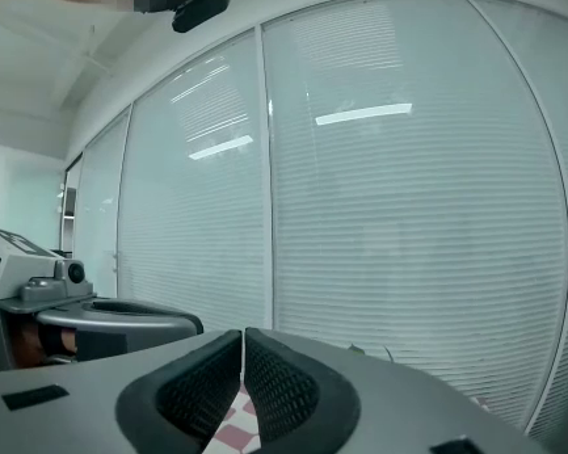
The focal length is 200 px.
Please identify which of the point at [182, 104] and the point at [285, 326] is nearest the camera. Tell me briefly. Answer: The point at [285, 326] is closer.
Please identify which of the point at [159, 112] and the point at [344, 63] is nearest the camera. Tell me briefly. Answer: The point at [344, 63] is closer.
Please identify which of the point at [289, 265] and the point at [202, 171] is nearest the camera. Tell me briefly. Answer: The point at [289, 265] is closer.
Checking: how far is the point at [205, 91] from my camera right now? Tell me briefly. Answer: The depth is 83.9 cm.
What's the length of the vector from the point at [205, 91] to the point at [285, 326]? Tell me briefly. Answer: Roughly 112.4 cm.
